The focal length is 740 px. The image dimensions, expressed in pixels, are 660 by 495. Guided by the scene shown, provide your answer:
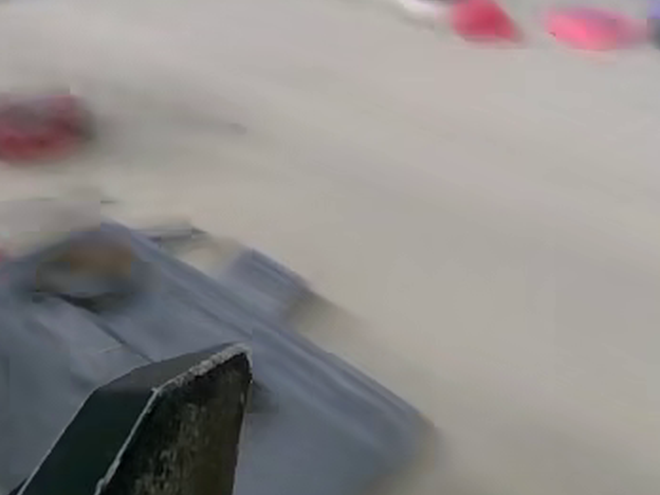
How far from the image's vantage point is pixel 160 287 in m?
0.318

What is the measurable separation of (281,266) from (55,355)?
0.298 ft

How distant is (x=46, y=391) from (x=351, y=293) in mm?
124

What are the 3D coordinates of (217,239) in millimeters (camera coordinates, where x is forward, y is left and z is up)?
(366, 53, 3)

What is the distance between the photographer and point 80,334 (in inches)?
11.66

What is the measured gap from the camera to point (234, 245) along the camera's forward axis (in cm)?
36.2

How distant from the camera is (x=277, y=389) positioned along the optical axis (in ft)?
0.877

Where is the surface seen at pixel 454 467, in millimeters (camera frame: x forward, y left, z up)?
(237, -40, -72)

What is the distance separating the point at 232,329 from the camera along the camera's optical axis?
0.291 meters

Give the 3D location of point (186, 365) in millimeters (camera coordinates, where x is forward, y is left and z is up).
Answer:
(90, 17, -14)

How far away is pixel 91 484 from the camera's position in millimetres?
63

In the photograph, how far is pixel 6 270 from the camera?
32.8cm

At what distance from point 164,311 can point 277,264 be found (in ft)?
0.159

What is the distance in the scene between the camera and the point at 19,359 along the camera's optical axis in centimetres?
28.9

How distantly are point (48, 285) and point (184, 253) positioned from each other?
0.197 feet

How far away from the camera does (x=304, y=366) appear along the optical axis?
26.9 centimetres
